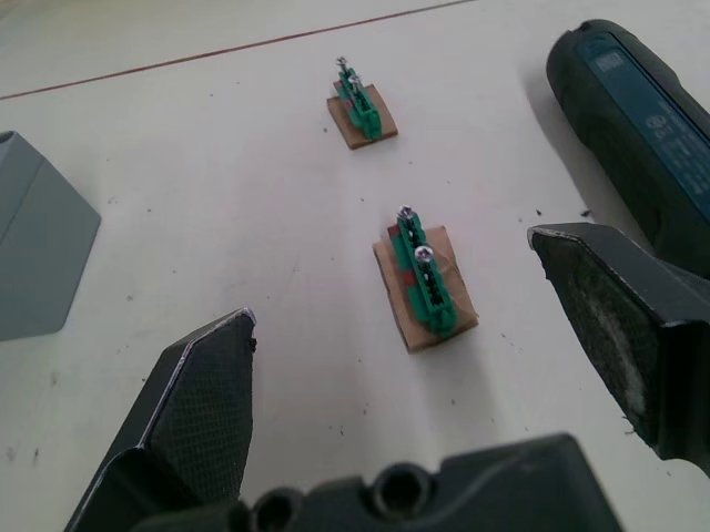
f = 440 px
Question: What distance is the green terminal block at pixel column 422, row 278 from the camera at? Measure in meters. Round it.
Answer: 0.15

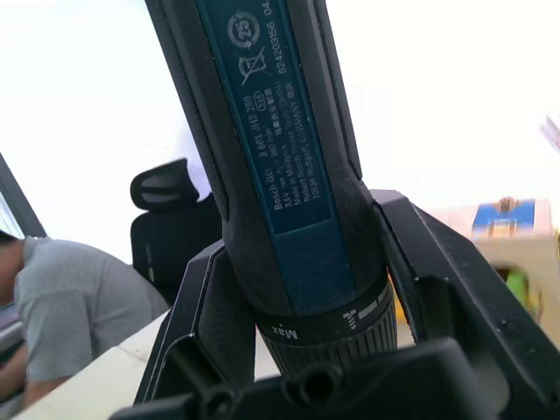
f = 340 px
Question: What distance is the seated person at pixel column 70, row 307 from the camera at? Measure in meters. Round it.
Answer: 0.83

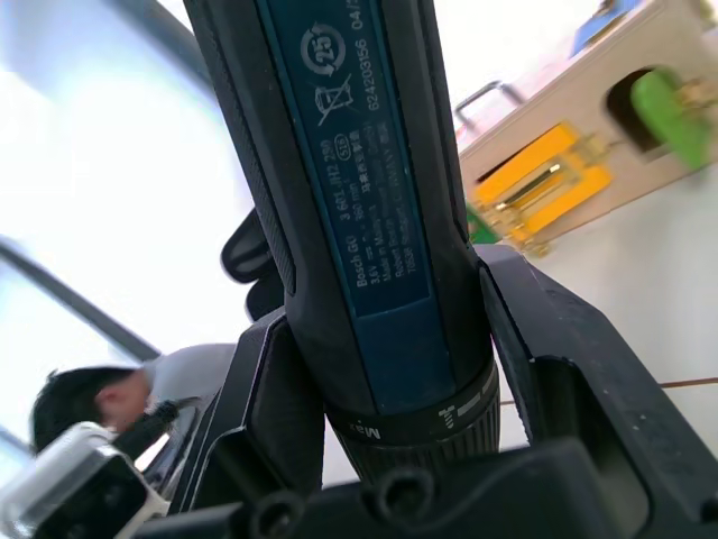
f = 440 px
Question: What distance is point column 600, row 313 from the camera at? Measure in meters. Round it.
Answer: 0.06

